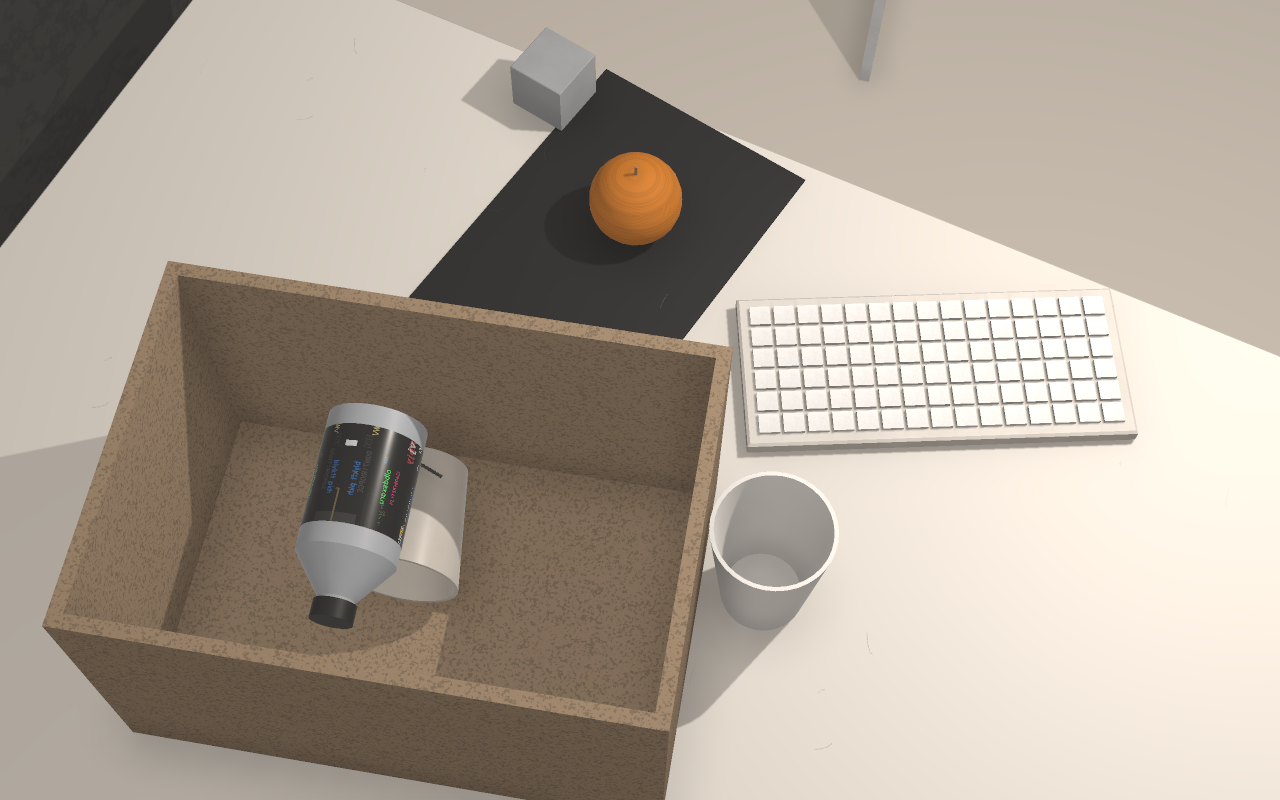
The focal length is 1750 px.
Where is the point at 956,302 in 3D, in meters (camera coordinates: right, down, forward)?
(0.252, -0.078, 1.390)

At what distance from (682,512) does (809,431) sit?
4.58 inches

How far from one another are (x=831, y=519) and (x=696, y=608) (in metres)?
0.14

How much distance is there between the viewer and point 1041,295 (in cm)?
139.8

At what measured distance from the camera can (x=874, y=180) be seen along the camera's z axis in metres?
2.34

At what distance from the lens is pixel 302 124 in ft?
4.87

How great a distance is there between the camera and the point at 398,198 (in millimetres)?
1450

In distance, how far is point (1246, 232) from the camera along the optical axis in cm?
231.2

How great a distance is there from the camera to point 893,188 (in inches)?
92.06

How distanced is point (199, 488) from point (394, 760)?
0.829 ft

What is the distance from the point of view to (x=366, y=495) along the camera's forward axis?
3.809 ft

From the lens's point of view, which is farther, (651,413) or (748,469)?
(748,469)

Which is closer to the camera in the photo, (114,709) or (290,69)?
(114,709)

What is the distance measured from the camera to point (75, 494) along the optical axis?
4.347 feet

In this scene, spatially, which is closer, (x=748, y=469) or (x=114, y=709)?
(x=114, y=709)

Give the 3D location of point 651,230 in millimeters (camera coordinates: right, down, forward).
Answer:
(9, -134, 1387)

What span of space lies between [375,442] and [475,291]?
26.4 centimetres
